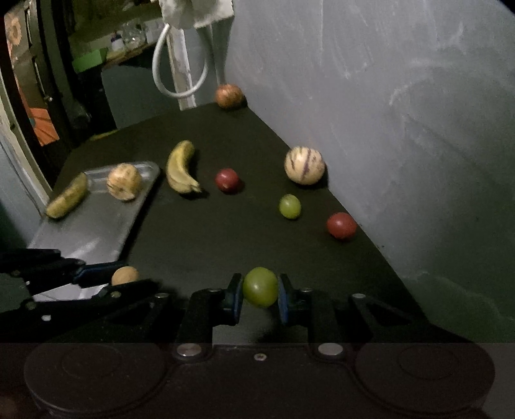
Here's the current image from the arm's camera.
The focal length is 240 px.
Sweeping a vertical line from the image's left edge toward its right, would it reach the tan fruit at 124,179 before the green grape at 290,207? yes
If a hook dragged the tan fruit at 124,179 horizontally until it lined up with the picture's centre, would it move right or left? right
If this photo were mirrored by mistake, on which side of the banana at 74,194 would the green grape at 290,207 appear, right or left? left
